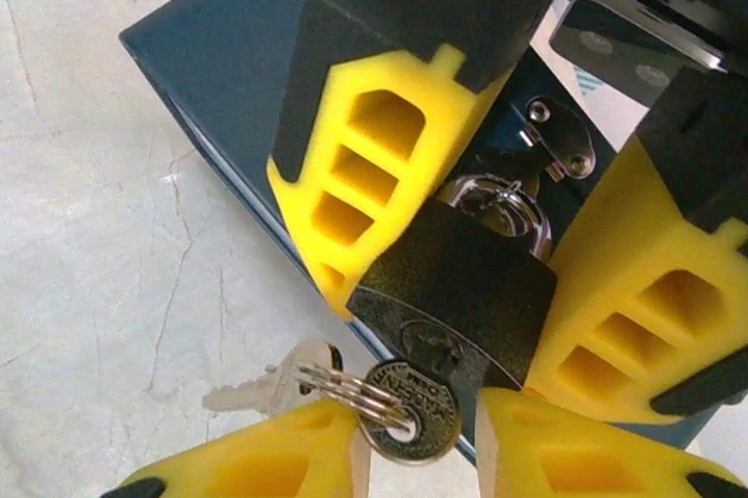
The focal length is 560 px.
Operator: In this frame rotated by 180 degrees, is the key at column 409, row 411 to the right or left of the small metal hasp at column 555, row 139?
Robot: right
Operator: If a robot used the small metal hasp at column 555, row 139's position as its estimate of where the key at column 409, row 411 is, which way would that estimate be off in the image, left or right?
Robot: right
